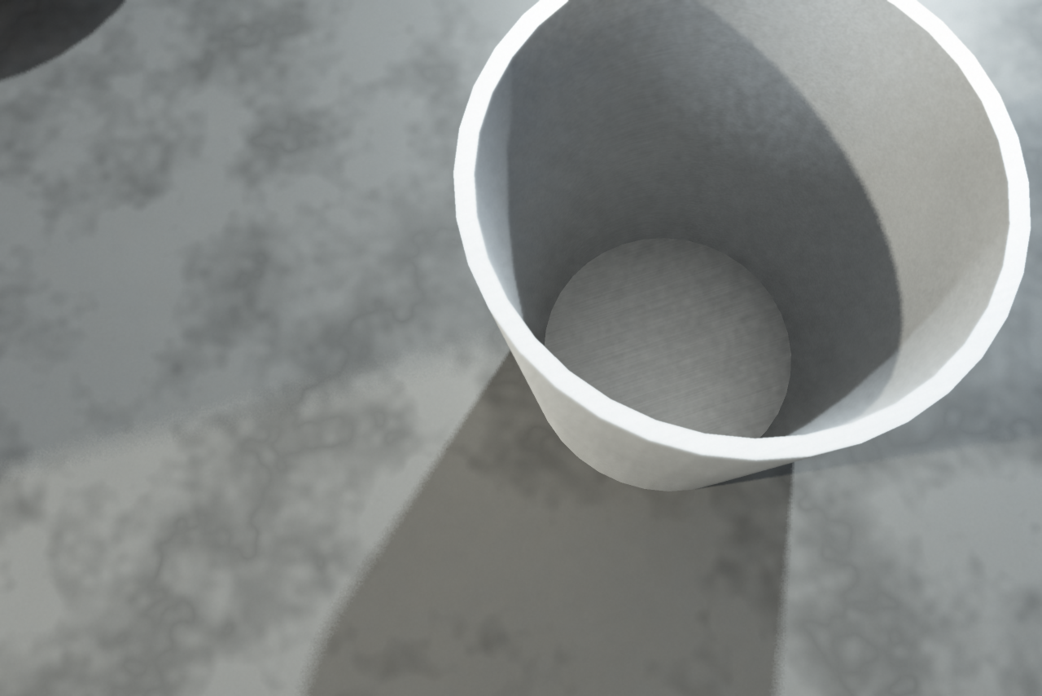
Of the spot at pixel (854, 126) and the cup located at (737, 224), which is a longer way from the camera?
the cup located at (737, 224)
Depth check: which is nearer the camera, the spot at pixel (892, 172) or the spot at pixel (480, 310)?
the spot at pixel (892, 172)
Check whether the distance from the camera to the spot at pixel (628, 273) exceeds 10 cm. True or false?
true
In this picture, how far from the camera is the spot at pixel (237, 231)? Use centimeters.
26.5 cm
